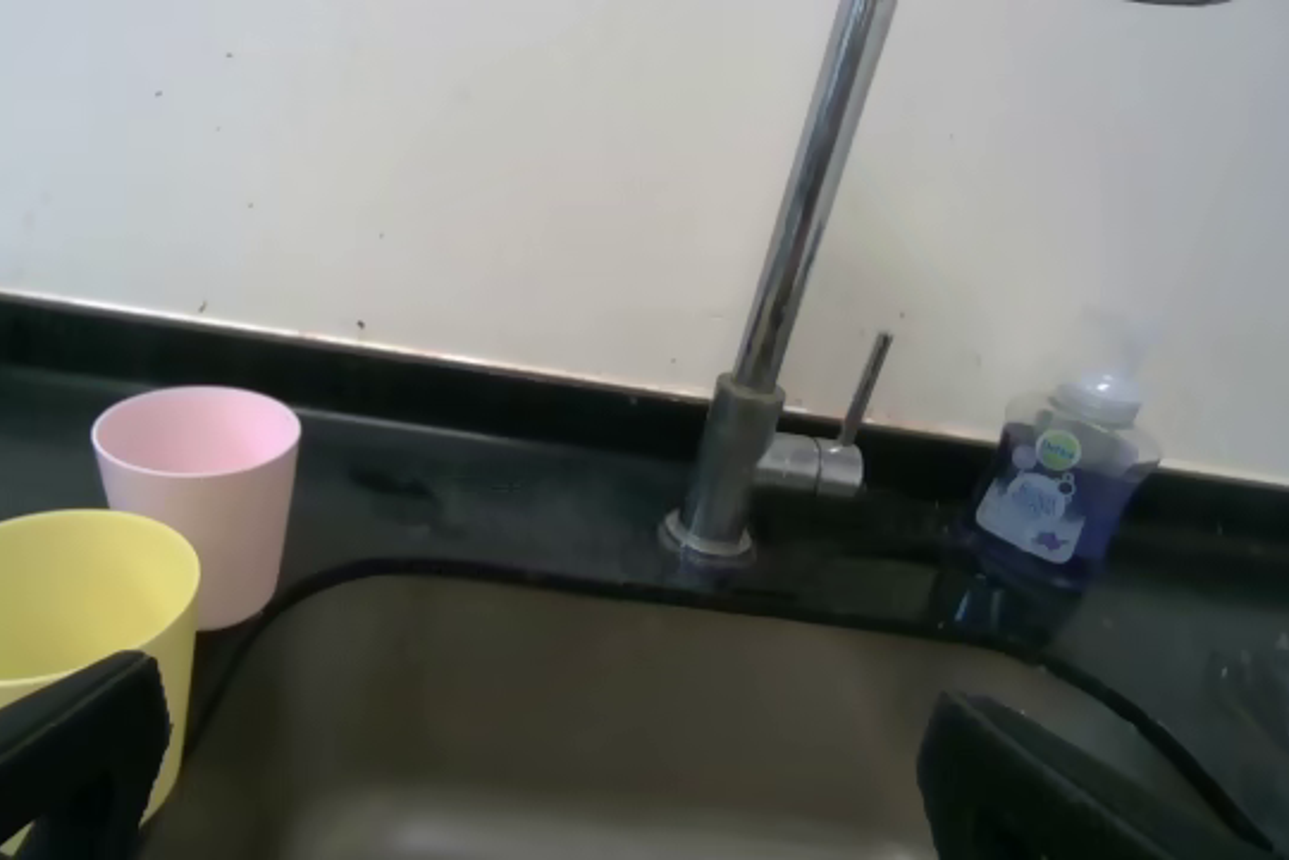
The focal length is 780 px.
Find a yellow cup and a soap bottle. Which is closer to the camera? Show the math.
Yellow cup: pixel (60, 586), depth ~ 24.8 cm
Soap bottle: pixel (1075, 462), depth ~ 42.9 cm
Depths: 24.8 < 42.9
Answer: yellow cup
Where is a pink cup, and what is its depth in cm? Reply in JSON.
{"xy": [194, 443], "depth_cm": 32.9}
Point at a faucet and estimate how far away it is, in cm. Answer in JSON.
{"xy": [750, 455], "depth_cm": 40.6}
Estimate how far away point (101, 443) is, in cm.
28.8
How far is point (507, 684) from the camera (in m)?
0.336
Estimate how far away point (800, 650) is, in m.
0.385
